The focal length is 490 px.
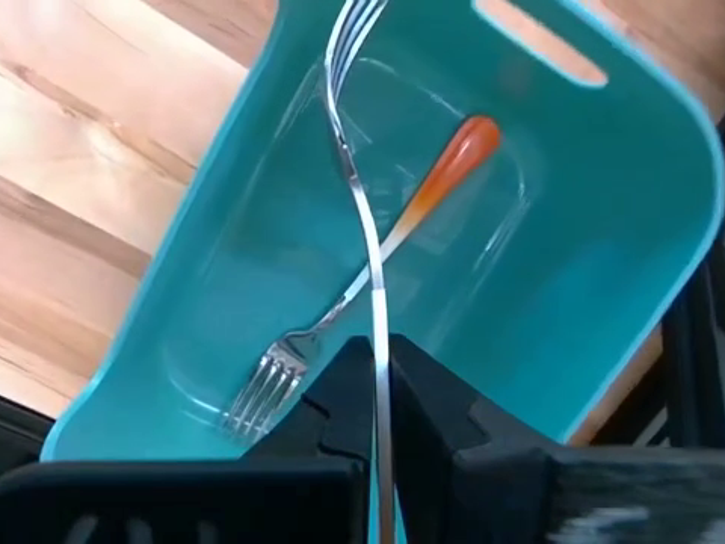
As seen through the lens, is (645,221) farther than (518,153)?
No

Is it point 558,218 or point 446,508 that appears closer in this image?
point 446,508

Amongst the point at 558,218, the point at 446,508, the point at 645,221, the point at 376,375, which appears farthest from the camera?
the point at 558,218

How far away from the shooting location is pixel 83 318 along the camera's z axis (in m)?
0.210

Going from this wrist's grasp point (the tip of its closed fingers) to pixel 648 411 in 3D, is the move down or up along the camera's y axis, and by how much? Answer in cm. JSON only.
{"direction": "down", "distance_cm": 5.2}

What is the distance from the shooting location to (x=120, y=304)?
211 mm

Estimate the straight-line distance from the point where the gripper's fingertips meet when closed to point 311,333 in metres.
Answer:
0.117

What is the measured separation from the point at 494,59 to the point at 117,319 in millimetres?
188

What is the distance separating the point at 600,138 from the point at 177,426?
8.18 inches

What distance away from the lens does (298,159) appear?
20.2cm

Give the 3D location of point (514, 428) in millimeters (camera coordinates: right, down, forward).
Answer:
(20, 21, 67)

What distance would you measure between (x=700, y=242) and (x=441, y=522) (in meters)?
0.131

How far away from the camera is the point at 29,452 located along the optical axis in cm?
22.4

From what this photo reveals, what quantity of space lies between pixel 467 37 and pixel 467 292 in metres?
0.108

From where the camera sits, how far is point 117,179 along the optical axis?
19.6 cm

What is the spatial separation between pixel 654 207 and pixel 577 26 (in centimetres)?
6.8

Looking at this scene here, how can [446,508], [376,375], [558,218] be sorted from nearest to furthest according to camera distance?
[446,508] < [376,375] < [558,218]

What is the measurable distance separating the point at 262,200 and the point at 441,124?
8.1 cm

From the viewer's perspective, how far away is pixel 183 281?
0.206 meters

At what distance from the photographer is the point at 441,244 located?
22.1cm

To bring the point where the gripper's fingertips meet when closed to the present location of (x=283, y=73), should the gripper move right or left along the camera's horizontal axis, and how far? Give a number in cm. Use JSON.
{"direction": "left", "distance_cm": 3.2}

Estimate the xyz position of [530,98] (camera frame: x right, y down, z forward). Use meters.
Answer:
(0.063, -0.065, 0.188)

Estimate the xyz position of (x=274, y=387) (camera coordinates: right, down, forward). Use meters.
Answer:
(-0.042, 0.054, 0.229)

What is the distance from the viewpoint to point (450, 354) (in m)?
0.231

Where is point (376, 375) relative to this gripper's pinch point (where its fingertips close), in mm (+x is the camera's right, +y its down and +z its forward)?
(-1, 0, -22)

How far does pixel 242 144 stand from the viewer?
18.4 cm

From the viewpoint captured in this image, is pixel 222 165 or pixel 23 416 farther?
pixel 23 416
